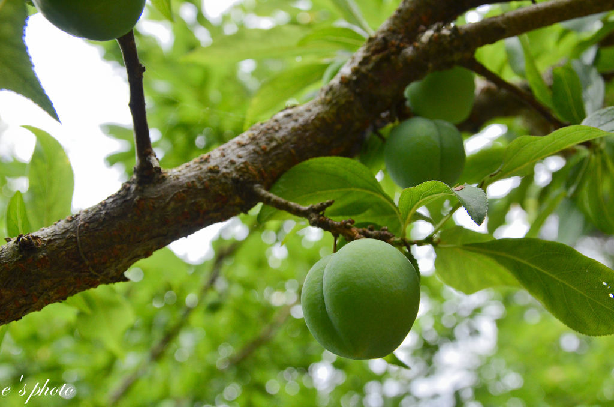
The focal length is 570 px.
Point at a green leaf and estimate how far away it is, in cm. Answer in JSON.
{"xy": [258, 46], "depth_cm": 30.3}
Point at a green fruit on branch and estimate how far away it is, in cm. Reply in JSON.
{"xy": [361, 300], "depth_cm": 17.3}
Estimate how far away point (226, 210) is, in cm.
22.5
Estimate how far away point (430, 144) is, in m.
0.226
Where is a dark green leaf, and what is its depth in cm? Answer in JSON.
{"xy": [541, 149], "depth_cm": 20.4}
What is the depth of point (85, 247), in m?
0.202
